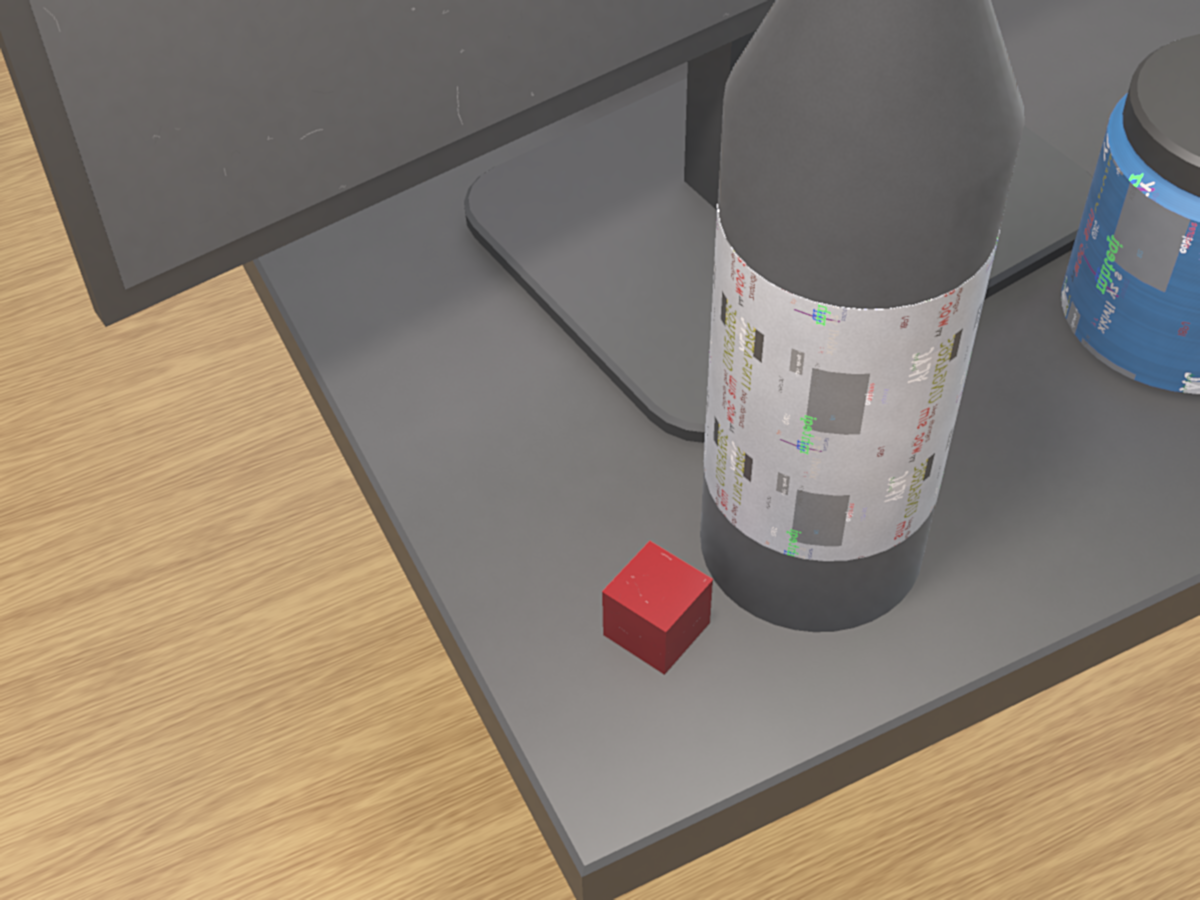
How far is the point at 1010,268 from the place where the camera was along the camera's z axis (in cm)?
63.0

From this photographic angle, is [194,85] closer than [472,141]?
Yes

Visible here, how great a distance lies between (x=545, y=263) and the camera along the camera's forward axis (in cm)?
63.5

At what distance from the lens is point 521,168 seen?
0.670 m

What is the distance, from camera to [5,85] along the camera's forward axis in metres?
1.906

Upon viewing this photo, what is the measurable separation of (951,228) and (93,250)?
23.9 centimetres

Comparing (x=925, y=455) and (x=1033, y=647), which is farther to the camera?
(x=1033, y=647)

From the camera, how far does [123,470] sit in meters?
1.534

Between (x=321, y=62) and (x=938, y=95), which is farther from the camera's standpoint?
(x=321, y=62)

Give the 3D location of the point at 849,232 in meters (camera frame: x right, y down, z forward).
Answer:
(0.061, -0.053, 0.402)

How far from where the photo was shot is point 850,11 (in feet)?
1.233

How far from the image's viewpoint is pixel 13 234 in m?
1.743

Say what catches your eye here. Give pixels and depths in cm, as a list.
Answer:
- cube (657, 607): 51.3 cm

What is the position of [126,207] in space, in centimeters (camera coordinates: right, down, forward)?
(-13.4, -6.9, 46.3)

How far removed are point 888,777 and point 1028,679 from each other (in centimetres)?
80.7

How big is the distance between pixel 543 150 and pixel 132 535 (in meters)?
0.924

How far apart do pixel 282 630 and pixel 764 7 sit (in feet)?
3.151

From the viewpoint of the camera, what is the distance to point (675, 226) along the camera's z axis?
0.647 meters
